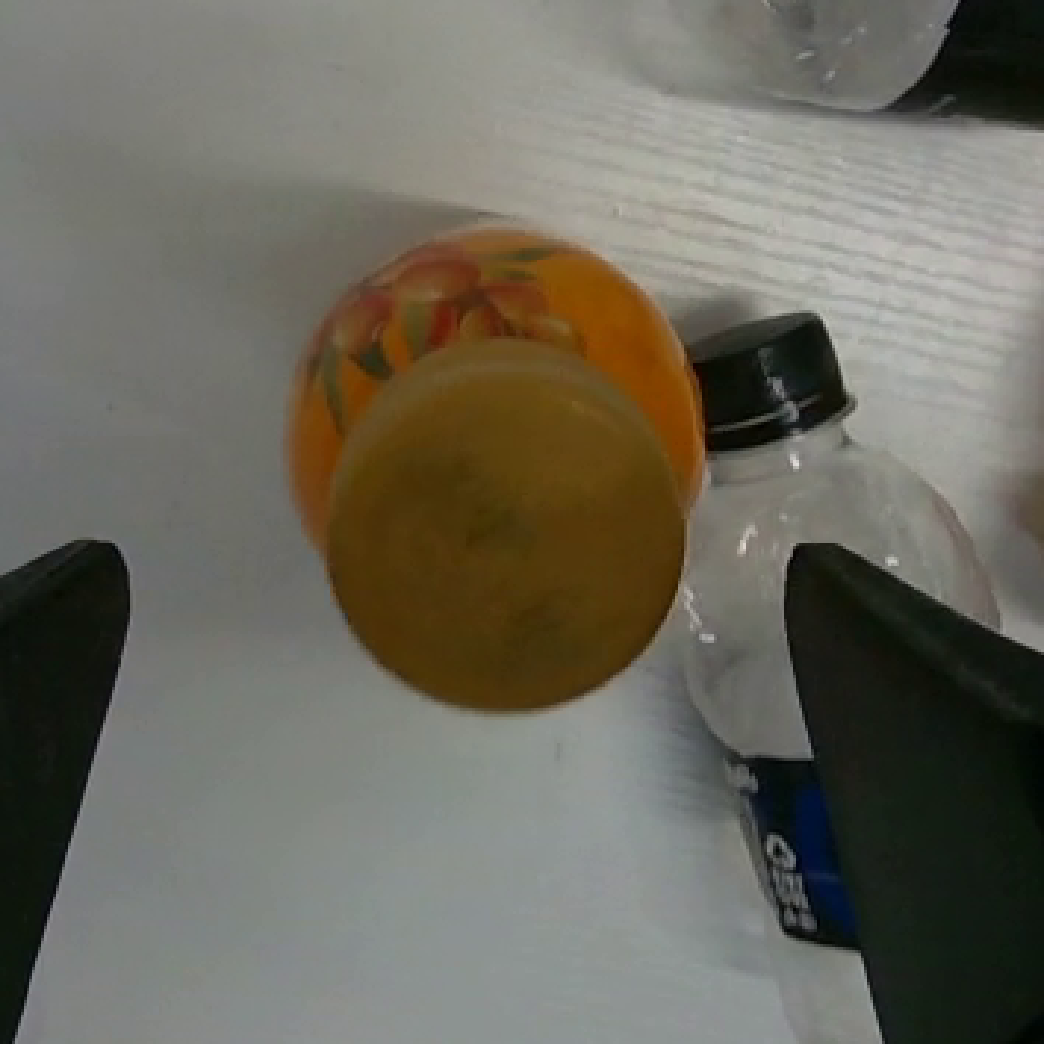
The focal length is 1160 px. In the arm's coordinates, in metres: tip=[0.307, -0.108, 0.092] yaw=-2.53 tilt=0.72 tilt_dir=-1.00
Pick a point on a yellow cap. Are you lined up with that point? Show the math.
Yellow cap: pixel (505, 535)
Where the gripper would land, going straight down: (452, 567)
Offset right in the picture: about 0.006 m
Offset up in the picture: about 0.013 m
Picture right, in the arm's axes = (cos(yaw), sin(yaw)) = (cos(-2.53), sin(-2.53)) = (-0.819, -0.574)
Picture up, in the arm's axes = (-sin(yaw), cos(yaw)) = (0.574, -0.819)
Move = offset right * picture right + offset up * picture up = 0.006 * (-0.819, -0.574) + 0.013 * (0.574, -0.819) = (0.003, -0.014) m
Goal = tip + move = (0.307, -0.108) + (0.003, -0.014) = (0.310, -0.122) m
Length of the move = sqrt(0.003^2 + (-0.014)^2) = 0.014 m
Lined up (within 0.02 m)? 0.014 < 0.02, so yes
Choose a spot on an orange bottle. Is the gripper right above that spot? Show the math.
Orange bottle: pixel (493, 423)
Where the gripper would land, going straight down: (452, 567)
Offset right in the picture: about 0.004 m
Offset up in the picture: about 0.024 m
Picture right, in the arm's axes = (cos(yaw), sin(yaw)) = (cos(-2.53), sin(-2.53)) = (-0.819, -0.574)
Picture up, in the arm's axes = (-sin(yaw), cos(yaw)) = (0.574, -0.819)
Move = offset right * picture right + offset up * picture up = 0.004 * (-0.819, -0.574) + 0.024 * (0.574, -0.819) = (0.011, -0.022) m
Goal = tip + move = (0.307, -0.108) + (0.011, -0.022) = (0.318, -0.130) m
Length of the move = sqrt(0.011^2 + (-0.022)^2) = 0.025 m
Lined up (within 0.02 m)? 0.025 >= 0.02, so no
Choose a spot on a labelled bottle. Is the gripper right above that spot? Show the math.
Labelled bottle: pixel (794, 482)
Where the gripper would land, going straight down: (452, 567)
Offset right in the picture: about 0.059 m
Offset up in the picture: about 0.000 m
Picture right, in the arm's axes = (cos(yaw), sin(yaw)) = (cos(-2.53), sin(-2.53)) = (-0.819, -0.574)
Picture up, in the arm's axes = (-sin(yaw), cos(yaw)) = (0.574, -0.819)
Move = offset right * picture right + offset up * picture up = 0.059 * (-0.819, -0.574) + 0.000 * (0.574, -0.819) = (-0.048, -0.034) m
Goal = tip + move = (0.307, -0.108) + (-0.048, -0.034) = (0.259, -0.142) m
Length of the move = sqrt((-0.048)^2 + (-0.034)^2) = 0.059 m
Lined up (within 0.02 m)? 0.059 >= 0.02, so no
